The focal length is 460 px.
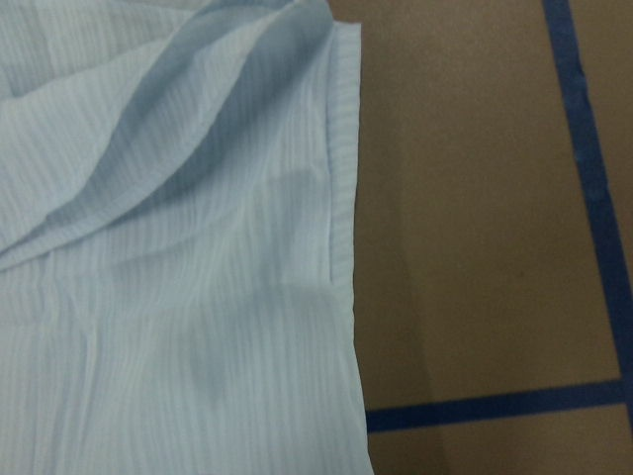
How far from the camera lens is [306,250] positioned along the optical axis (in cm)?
18.8

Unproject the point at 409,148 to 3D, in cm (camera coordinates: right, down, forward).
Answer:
(3.9, -3.7, 19.4)

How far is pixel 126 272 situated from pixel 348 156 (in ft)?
0.380

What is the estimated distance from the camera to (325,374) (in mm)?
183

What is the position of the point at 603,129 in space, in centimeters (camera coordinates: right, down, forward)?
(11.3, -4.2, 18.1)

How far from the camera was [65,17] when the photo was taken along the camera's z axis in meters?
0.225

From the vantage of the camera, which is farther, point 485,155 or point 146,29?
point 146,29

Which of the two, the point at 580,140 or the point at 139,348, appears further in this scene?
the point at 139,348

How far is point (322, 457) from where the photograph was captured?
181mm

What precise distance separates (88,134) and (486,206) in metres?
0.183

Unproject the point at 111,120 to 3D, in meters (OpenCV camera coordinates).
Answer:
(-0.095, -0.053, 0.209)

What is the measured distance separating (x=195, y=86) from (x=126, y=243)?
0.260 feet

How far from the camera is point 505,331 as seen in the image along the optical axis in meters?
0.186

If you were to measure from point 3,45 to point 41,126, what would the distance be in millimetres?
45

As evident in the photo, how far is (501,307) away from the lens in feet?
0.613

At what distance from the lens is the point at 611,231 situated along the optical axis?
0.589ft

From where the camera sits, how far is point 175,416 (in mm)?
198

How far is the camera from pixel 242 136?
20.0 centimetres

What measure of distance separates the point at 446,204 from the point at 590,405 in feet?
0.319

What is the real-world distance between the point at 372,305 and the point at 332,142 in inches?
2.79

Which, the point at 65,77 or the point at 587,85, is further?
the point at 65,77
